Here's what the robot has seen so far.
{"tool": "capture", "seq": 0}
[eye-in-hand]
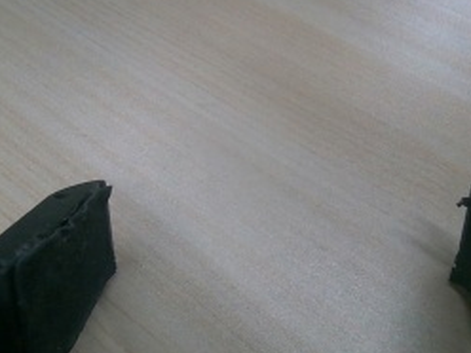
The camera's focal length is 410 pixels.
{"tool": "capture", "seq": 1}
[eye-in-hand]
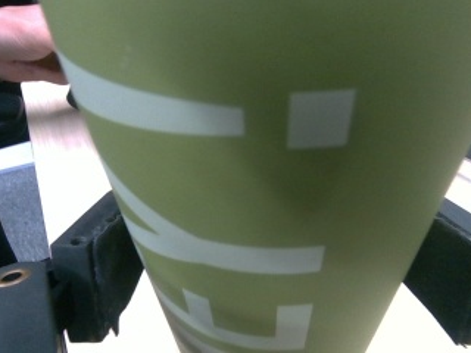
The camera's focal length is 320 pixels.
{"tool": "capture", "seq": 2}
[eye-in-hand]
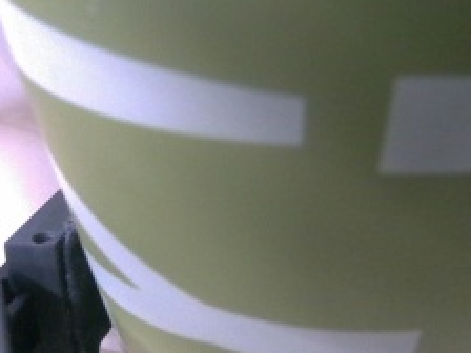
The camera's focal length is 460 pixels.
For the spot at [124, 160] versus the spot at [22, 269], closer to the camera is the spot at [124, 160].
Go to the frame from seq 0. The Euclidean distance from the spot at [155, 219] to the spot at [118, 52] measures 6 cm.
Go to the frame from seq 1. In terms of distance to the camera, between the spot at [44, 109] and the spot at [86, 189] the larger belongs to the spot at [44, 109].
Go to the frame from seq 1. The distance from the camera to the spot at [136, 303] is 16 cm.
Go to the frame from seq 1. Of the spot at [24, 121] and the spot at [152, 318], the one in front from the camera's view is the spot at [152, 318].
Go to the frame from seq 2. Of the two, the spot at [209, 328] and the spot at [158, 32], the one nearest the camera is the spot at [158, 32].
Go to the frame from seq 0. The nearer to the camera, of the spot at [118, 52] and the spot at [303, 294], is the spot at [303, 294].
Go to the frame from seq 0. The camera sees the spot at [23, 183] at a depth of 11 cm.
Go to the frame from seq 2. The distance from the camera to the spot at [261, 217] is 4 cm.
